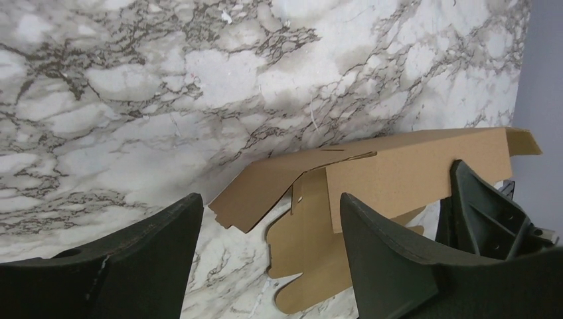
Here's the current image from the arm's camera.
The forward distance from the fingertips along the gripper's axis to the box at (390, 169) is 4.4 centimeters.
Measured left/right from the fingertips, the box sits 8.2 centimeters to the right.
